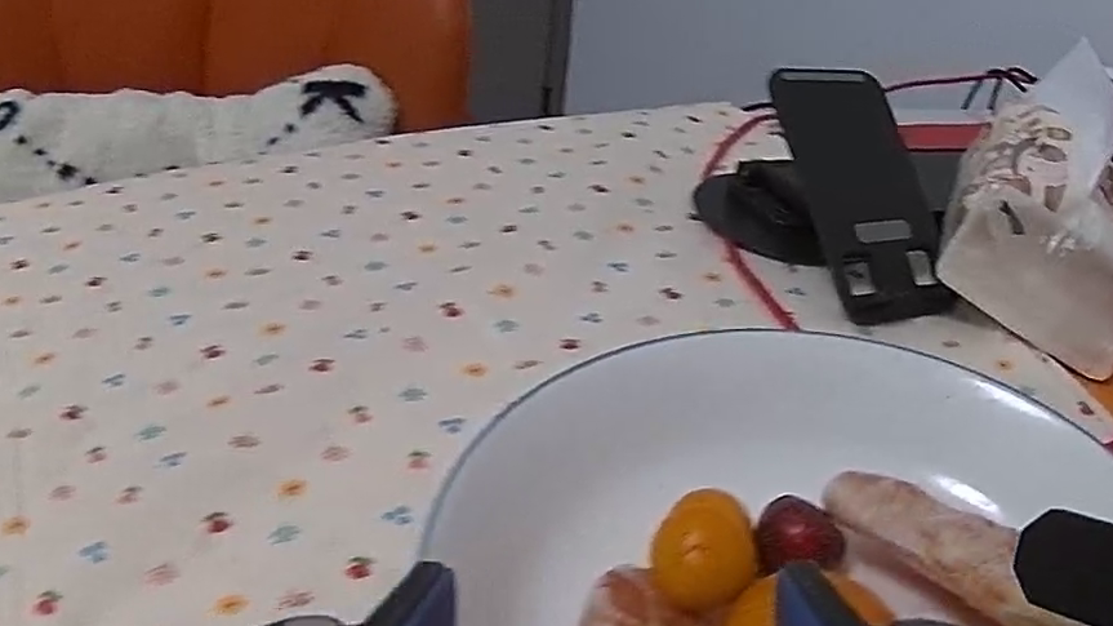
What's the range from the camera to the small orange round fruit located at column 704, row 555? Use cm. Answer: 21.5 centimetres
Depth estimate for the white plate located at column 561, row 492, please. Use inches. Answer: 9.7 inches
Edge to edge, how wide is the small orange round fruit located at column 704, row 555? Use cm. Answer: 2.5 centimetres
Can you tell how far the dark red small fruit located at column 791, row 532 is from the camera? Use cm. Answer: 23.9 centimetres
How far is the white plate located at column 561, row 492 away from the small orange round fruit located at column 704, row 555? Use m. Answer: 0.047 metres
